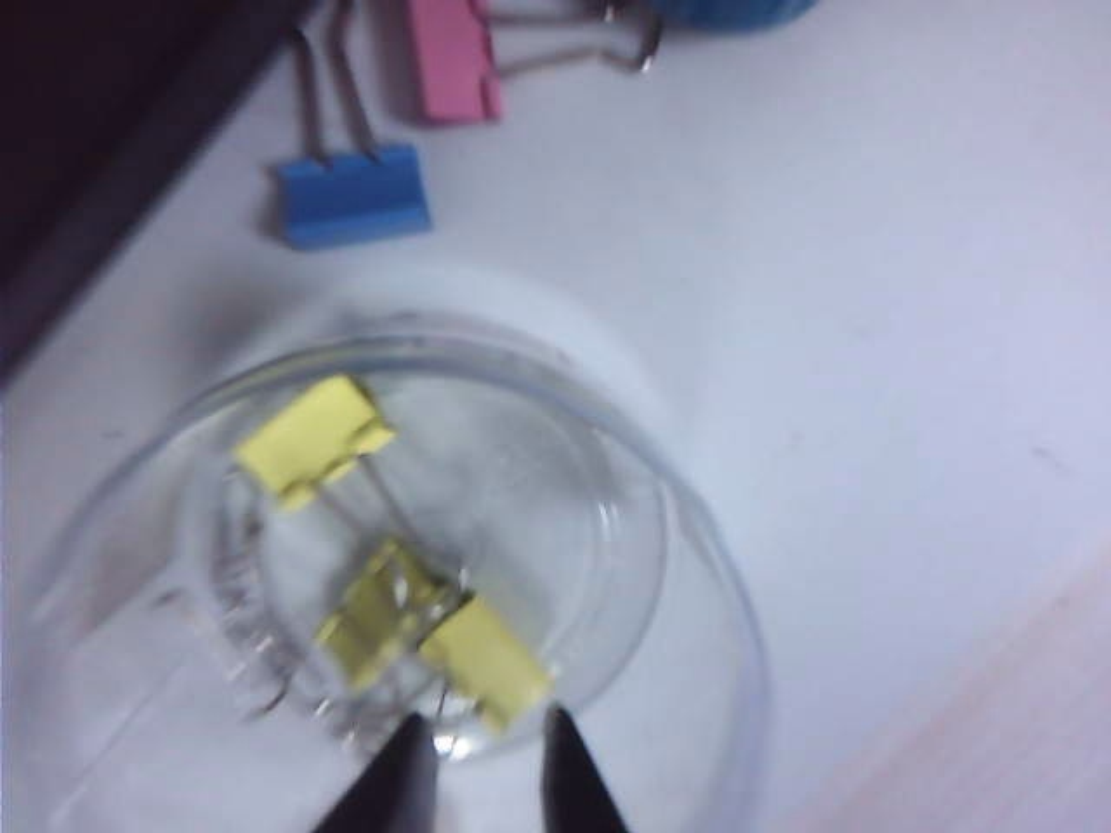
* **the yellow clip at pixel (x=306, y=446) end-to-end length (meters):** 0.026
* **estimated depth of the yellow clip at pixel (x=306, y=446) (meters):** 0.148
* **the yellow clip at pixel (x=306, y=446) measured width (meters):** 0.016
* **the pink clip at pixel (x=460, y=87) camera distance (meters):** 0.143
